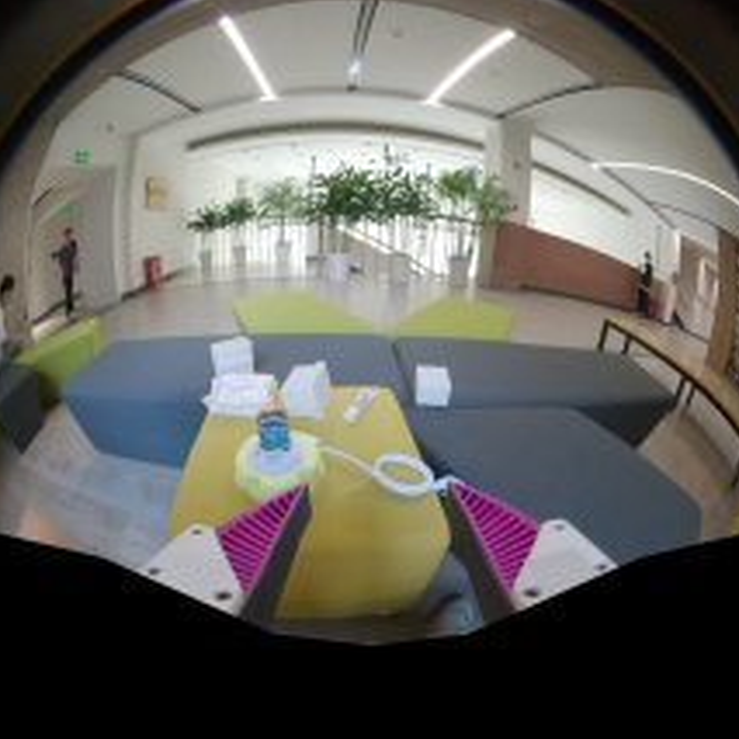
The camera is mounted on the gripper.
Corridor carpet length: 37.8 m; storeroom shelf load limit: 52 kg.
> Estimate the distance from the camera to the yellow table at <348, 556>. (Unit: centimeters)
Maybe 33.8 centimeters.
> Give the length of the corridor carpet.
The corridor carpet is 37.8 m long.
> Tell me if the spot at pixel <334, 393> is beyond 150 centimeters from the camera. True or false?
false
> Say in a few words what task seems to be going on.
Handling small items on a table with a gripper.
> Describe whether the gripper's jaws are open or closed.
The gripper's jaws are open.
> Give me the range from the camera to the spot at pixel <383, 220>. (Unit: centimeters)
375.8 centimeters, roughly.
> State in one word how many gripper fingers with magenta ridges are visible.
Two
